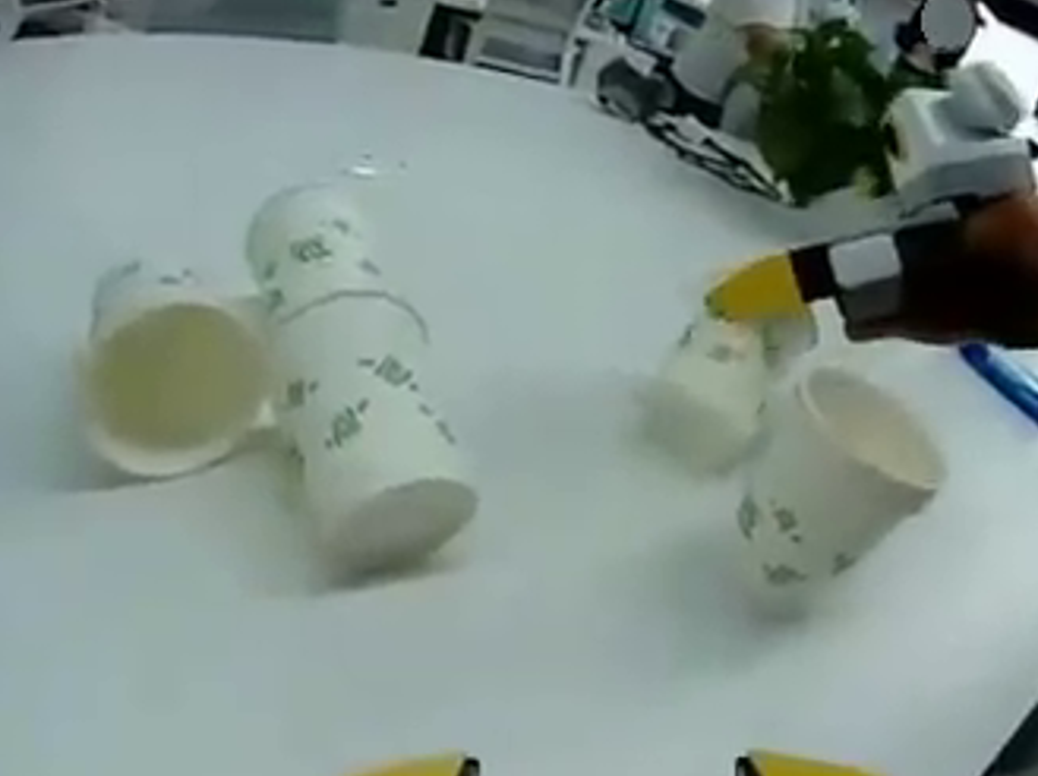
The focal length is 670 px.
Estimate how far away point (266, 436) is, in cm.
26.1
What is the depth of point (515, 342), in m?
0.388
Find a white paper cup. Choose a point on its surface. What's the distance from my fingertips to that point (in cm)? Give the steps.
Where the fingertips would meet: pixel (596, 706), depth ≈ 12.4 cm
White paper cup: pixel (847, 468), depth ≈ 23.6 cm
Ahead = object depth - fingertip depth = 23.6 - 12.4 = 11.2 cm
Right of the fingertips ≈ 9.0 cm
Down from the fingertips ≈ -4.4 cm
Distance = √(ahead² + right² + down²) = √(11.2² + 9.0² + (-4.4)²) = 15.0 cm
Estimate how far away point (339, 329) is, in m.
0.225
